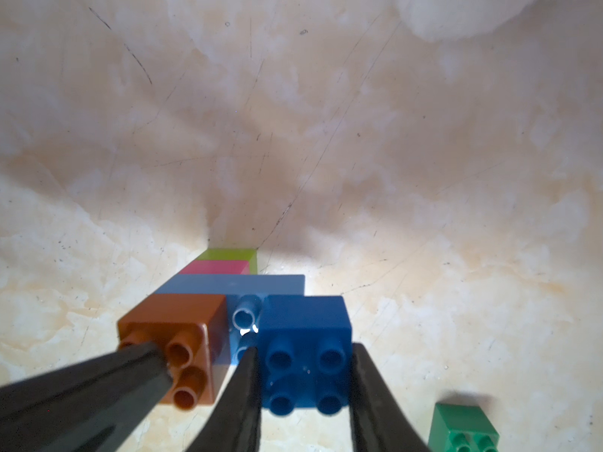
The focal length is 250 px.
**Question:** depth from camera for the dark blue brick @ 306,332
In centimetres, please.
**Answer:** approximately 8.1cm

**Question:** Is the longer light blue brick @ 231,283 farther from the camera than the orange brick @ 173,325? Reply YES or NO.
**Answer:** YES

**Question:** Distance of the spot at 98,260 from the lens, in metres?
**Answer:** approximately 0.165m

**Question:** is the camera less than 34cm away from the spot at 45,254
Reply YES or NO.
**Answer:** YES

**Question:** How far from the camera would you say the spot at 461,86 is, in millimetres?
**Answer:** approximately 138mm

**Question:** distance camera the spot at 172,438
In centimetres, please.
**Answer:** approximately 19.2cm

